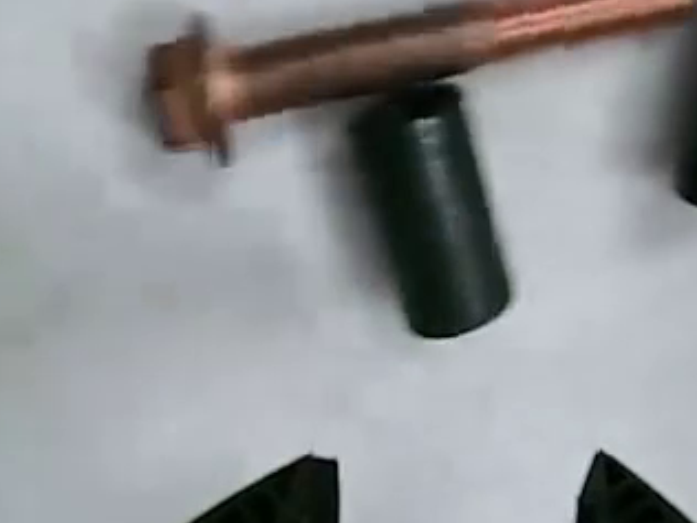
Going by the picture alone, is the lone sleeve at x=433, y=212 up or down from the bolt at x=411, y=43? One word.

down

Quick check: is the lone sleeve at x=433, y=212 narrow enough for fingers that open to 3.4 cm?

yes

